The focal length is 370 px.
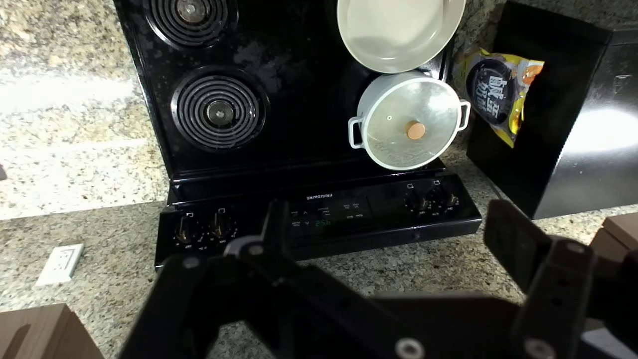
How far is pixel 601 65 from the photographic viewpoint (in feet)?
2.282

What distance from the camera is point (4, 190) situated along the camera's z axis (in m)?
0.925

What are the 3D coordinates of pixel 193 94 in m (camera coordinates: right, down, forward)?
(-0.285, -0.190, 0.814)

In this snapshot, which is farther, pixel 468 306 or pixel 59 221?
pixel 59 221

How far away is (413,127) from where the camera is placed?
0.831 meters

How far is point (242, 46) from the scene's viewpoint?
786 millimetres

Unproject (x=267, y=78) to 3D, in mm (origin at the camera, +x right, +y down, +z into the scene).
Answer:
(-123, -233, 834)

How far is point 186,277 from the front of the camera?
0.099 m

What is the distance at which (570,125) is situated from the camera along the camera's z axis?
2.538 ft

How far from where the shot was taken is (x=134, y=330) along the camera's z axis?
0.268 feet

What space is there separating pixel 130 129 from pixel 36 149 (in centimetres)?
22.6

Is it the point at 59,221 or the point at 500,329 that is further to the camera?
the point at 59,221

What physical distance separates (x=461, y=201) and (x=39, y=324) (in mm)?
874

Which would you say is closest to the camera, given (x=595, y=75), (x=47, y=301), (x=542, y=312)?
(x=542, y=312)

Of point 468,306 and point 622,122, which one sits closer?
point 468,306

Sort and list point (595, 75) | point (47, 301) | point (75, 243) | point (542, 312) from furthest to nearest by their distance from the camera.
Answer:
point (75, 243), point (47, 301), point (595, 75), point (542, 312)

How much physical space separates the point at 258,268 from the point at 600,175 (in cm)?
103.0

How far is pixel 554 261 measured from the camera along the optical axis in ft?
0.352

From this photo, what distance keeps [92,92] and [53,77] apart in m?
0.078

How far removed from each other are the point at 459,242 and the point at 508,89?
1.276ft

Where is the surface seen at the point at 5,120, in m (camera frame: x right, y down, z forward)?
(-0.722, -0.136, 0.835)

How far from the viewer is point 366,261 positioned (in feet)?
2.891

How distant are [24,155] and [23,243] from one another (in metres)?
0.213
